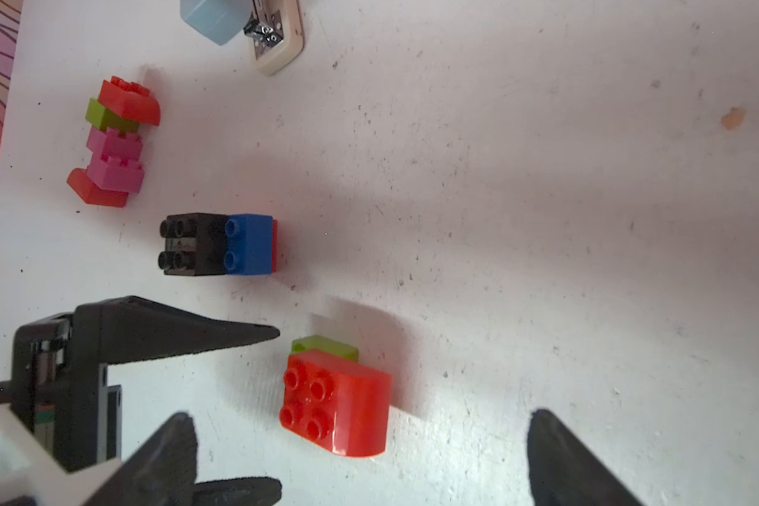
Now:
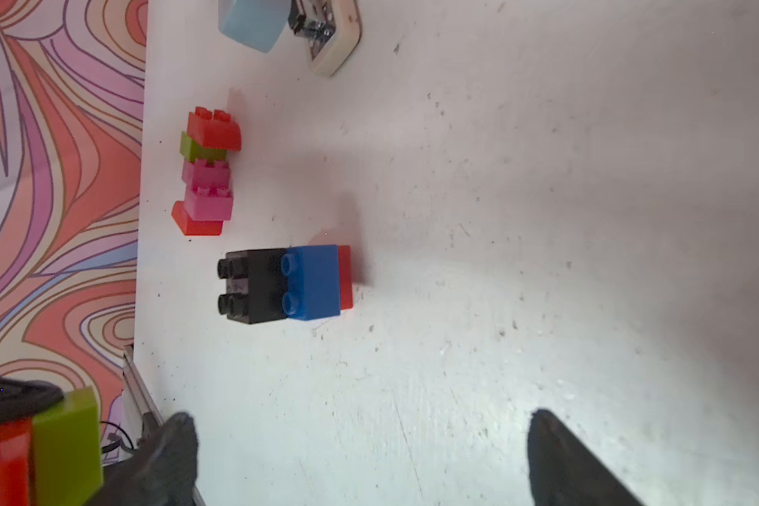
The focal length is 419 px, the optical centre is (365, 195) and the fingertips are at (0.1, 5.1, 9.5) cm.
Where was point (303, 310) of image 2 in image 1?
[242, 267]
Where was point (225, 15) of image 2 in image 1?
[190, 8]
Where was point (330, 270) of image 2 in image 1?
[266, 236]
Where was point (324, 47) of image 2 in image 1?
[269, 50]
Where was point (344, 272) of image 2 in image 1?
[275, 239]
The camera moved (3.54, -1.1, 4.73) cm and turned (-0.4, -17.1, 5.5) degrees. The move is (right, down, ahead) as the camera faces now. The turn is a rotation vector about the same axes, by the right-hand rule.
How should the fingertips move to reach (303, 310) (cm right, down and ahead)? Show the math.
Match in image 1: (242, 267)
Lens distortion: small
With the camera's turn undone = (242, 267) rotated by (0.4, 17.1, -5.5) degrees = (377, 266)
Shift in x = 377 - 303 = 74 px
Pixels from centre = 377 - 365 = 12 px
Depth = (focal length * move right - pixels from centre * move ahead) / shift = (419 * 3.54 - 12 * 4.73) / 74 = (1483.26 - 56.76) / 74 = 1426.5 / 74 = 19.3 cm
Right of the camera ~ -2.9 cm
Down from the camera ~ 4.9 cm
From the fingertips = (right, down, depth) - fingertips = (-2.9, 4.9, 19.3) - (0.1, 5.1, 9.5) = (-3.0, -0.2, 9.8) cm
Between the fingers? no
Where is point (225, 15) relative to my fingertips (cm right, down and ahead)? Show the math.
Match in image 1: (190, 8)
Lens distortion: small
With the camera's turn undone = (190, 8) rotated by (0.4, 17.1, -5.5) degrees = (308, 30)
Shift in x = 308 - 225 = 83 px
Pixels from centre = 308 - 365 = -57 px
Depth = (focal length * move right - pixels from centre * move ahead) / shift = (419 * 3.54 - (-57) * 4.73) / 83 = (1483.26 - (-269.61)) / 83 = 1752.87 / 83 = 21.1 cm
Right of the camera ~ -7.1 cm
Down from the camera ~ -8.4 cm
From the fingertips = (right, down, depth) - fingertips = (-7.1, -8.4, 21.1) - (0.1, 5.1, 9.5) = (-7.2, -13.5, 11.6) cm
Between the fingers? no
